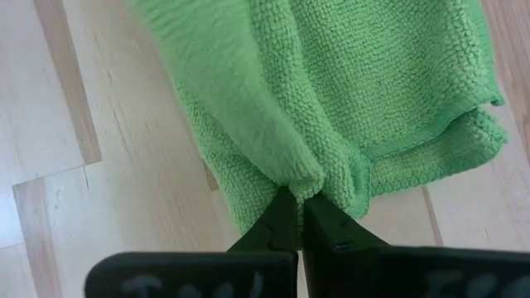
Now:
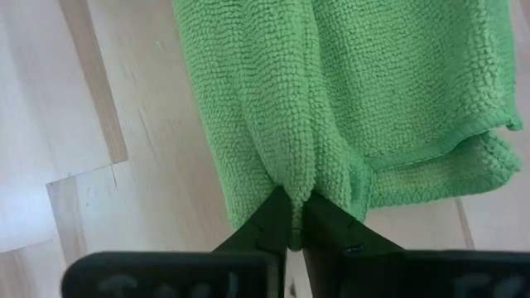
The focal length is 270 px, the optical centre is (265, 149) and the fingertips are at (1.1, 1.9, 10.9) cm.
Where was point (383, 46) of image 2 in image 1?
[363, 41]
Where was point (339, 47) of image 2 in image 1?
[321, 45]
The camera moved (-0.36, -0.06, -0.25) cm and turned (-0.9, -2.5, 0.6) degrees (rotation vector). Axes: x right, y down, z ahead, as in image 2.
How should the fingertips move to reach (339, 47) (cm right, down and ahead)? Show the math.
Match in image 1: (321, 45)
Lens distortion: small
Without the rotation = (321, 45) rotated by (0.9, 2.5, -0.6) degrees = (333, 38)
Shift in y = 38 − 47 = -9 px, too small to triangulate
Estimated depth ≈ 10.1 cm
Right of the camera = (x − centre x) × depth / focal length = (339 − 265) × 10.1 / 270 = 2.8 cm
Down from the camera = (y − centre y) × depth / focal length = (47 − 149) × 10.1 / 270 = -3.8 cm
Offset = (right, down, depth) − fingertips = (2.8, -3.8, 10.1) − (1.1, 1.9, 10.9) = (1.7, -5.7, -0.8) cm
Between the fingers? no
